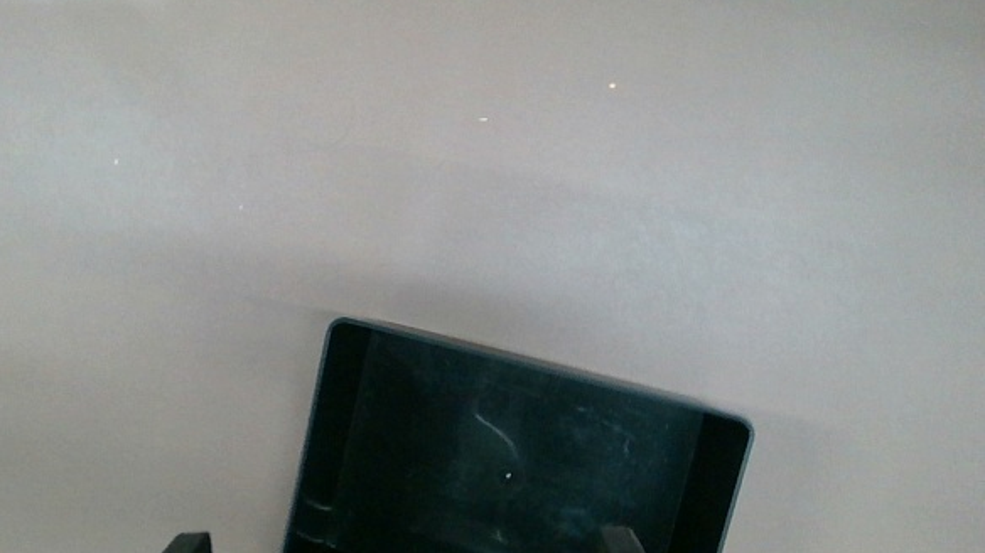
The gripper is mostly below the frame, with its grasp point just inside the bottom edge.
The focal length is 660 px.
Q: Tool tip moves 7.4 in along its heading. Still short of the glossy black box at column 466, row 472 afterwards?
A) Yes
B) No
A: A) Yes
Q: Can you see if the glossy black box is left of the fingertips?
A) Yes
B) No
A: B) No
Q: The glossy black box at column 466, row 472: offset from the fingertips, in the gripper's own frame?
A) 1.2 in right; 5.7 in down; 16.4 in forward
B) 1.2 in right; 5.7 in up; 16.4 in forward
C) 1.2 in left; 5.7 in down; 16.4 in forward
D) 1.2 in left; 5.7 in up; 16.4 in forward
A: A) 1.2 in right; 5.7 in down; 16.4 in forward
